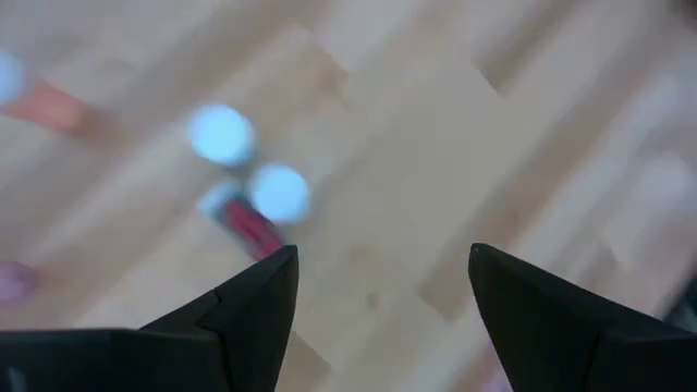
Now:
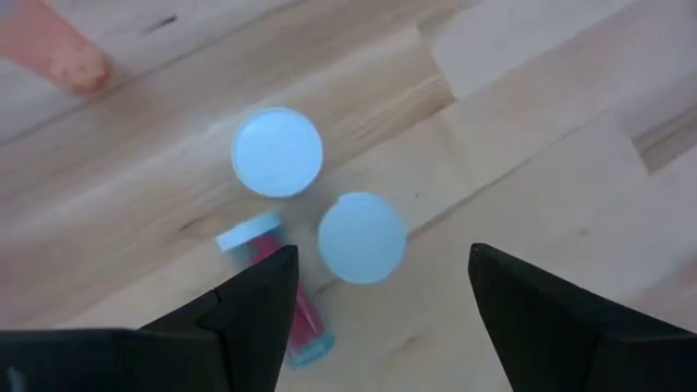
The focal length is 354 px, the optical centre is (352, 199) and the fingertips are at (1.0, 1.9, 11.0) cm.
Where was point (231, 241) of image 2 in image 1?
[208, 203]
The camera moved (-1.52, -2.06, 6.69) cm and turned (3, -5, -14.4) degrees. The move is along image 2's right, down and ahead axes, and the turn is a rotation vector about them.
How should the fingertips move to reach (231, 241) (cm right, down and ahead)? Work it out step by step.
In image 1: (208, 203)
Lens distortion: small
Corrected for the turn = (208, 203) rotated by (-3, 5, 14.4) degrees = (244, 190)
Disparity in y = 190 - 241 = -51 px
Pixels from centre = 190 - 199 = -9 px
Depth = (focal length × move down - pixels from centre × move ahead) / disparity = (354 × (-2.06) - (-9) × 6.69) / (-51) = (-729.24 - (-60.21)) / (-51) = -669.03 / (-51) = 13.1 cm
Right of the camera = (x - centre x) × depth / focal length = (231 - 352) × 13.1 / 354 = -4.5 cm
Down from the camera = (y - centre y) × depth / focal length = (241 - 199) × 13.1 / 354 = 1.6 cm
Offset = (right, down, depth) - fingertips = (-4.5, 1.6, 13.1) - (1.0, 1.9, 11.0) = (-5.5, -0.3, 2.1) cm
Would closing now pinch that exact spot? no
